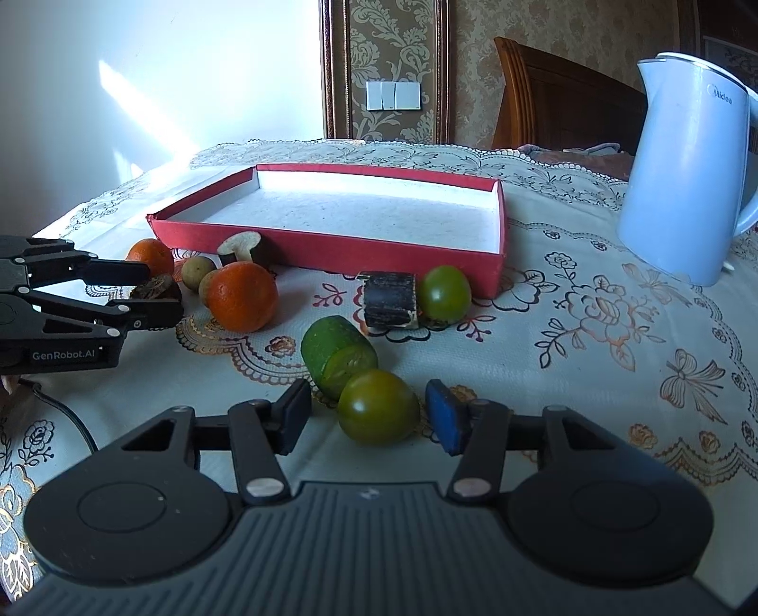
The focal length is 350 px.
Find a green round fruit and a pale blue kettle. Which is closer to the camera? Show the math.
Green round fruit: at (377, 409), depth ≈ 13.5 cm
Pale blue kettle: at (662, 197), depth ≈ 25.1 cm
Compare the depths: 13.5 < 25.1
Answer: green round fruit
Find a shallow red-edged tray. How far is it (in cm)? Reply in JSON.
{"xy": [340, 219], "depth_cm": 34.4}
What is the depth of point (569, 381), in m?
0.170
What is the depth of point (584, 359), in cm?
18.2
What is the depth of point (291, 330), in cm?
21.4
